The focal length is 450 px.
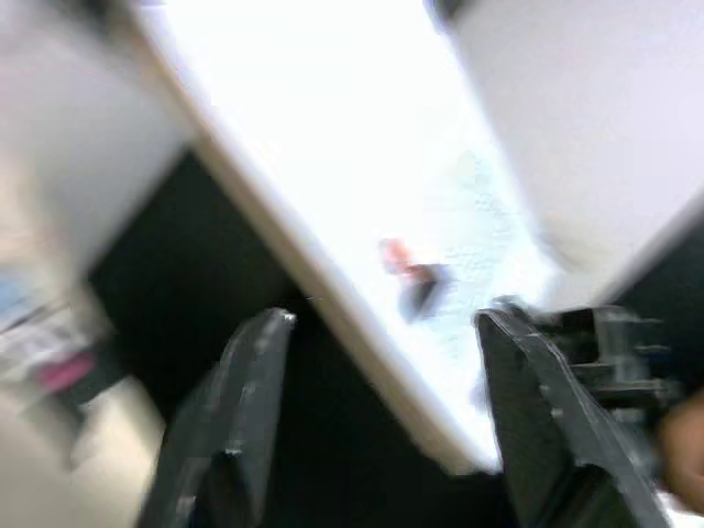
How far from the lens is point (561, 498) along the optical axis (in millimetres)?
68

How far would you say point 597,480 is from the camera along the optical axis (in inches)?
2.52

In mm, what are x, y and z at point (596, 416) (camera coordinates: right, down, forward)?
(39, 25, 72)

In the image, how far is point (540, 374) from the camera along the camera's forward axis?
7.8 centimetres

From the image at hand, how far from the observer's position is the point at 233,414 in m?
0.072

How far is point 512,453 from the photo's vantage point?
8.6cm

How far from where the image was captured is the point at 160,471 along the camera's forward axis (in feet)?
0.207

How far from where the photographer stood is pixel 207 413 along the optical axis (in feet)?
0.234

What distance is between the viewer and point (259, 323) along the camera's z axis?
9.6cm

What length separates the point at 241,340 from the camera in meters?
0.089
